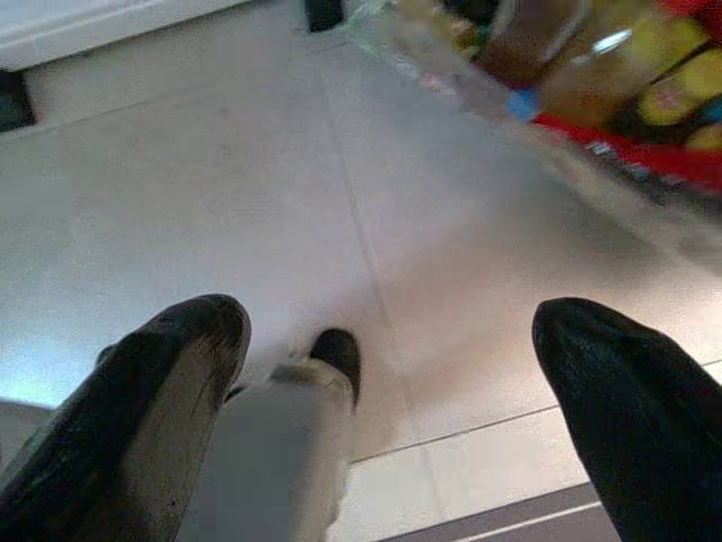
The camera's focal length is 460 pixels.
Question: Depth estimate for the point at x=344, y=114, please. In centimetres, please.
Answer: 63.0 centimetres from the camera.

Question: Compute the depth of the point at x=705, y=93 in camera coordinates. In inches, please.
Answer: I'd say 13.1 inches.

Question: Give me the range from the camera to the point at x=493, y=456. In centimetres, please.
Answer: It's roughly 59.9 centimetres from the lens.

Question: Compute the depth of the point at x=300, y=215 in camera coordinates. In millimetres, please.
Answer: Estimated at 633 millimetres.

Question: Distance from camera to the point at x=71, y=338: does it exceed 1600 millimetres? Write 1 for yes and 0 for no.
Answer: 0

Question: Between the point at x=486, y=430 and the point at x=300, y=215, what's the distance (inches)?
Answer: It comes to 15.1 inches.

